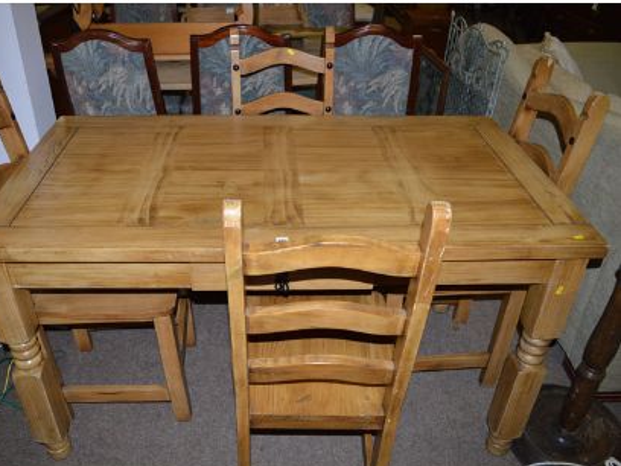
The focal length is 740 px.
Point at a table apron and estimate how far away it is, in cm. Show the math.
Location: (218, 274)
Edges: (12, 279), (547, 274)
Apparent size = sqrt((547 - 12)**2 + (279 - 274)**2) = 535 px
Actual size ~ 124.5 cm
Depth = focal length * actual size / apparent size = 740 * 124.5 / 535 = 172.2 cm
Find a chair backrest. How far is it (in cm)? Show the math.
Location: (331, 306)
Edges: (230, 322), (434, 288)
Apparent size = sqrt((434 - 230)**2 + (322 - 288)**2) = 207 px
Actual size ~ 41.3 cm
Depth = focal length * actual size / apparent size = 740 * 41.3 / 207 = 147.6 cm
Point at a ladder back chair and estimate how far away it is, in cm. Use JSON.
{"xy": [47, 300], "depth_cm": 195.8}
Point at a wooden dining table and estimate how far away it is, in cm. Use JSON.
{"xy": [289, 194], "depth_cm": 185.0}
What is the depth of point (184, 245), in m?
1.66
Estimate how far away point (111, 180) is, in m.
1.92
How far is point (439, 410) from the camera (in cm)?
221.4
